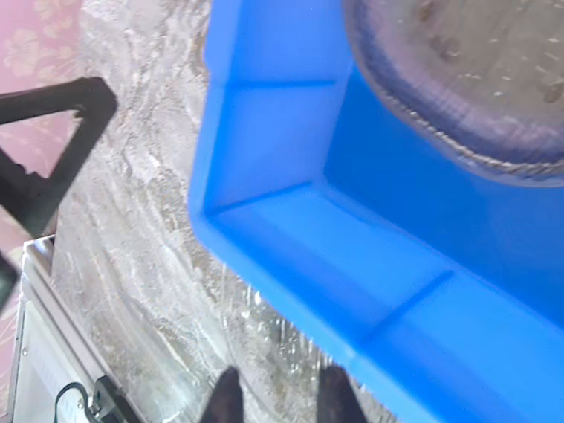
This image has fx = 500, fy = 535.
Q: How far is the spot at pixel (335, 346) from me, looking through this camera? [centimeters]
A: 21 cm or so.
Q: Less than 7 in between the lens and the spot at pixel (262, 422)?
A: no
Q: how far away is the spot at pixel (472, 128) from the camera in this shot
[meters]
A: Around 0.22 m.
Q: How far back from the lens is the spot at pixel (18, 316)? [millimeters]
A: I'd estimate 714 mm.
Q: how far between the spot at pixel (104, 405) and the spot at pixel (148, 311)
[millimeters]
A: Around 135 mm.
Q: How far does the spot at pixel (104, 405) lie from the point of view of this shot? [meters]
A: It's about 0.55 m away.
